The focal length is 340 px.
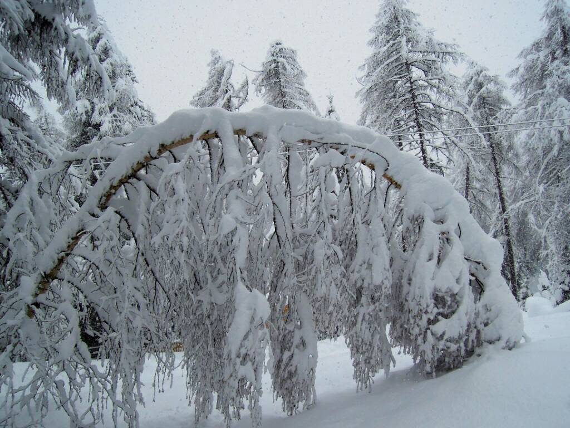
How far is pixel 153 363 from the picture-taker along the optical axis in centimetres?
1027

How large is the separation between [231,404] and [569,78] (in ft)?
51.1

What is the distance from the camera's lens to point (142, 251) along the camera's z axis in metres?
3.81

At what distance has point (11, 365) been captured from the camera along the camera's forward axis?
3490 millimetres

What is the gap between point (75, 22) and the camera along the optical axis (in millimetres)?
4973

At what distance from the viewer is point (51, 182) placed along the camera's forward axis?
411cm

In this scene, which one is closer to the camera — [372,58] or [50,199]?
[50,199]

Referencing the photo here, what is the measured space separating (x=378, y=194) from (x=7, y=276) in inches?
171

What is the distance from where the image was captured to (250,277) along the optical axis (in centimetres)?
385

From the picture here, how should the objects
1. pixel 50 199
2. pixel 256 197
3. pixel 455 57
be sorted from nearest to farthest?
1. pixel 256 197
2. pixel 50 199
3. pixel 455 57

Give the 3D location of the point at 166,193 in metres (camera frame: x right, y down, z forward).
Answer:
(-1.22, -0.21, 3.50)

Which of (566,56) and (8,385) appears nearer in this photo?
(8,385)

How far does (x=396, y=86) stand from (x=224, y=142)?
10.4 meters

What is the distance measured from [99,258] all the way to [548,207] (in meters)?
16.0

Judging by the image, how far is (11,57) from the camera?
154 inches

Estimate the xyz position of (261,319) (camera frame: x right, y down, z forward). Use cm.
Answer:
(-20, 91, 297)

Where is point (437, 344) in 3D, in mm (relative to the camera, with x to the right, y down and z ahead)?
(1642, 1403, 3682)

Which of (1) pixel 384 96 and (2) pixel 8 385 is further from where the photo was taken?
(1) pixel 384 96

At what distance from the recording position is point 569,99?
12.8 meters

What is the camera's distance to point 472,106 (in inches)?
682

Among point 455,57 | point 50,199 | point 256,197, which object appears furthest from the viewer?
point 455,57

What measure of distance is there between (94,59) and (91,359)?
157 inches

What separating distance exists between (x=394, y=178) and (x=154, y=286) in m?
3.27
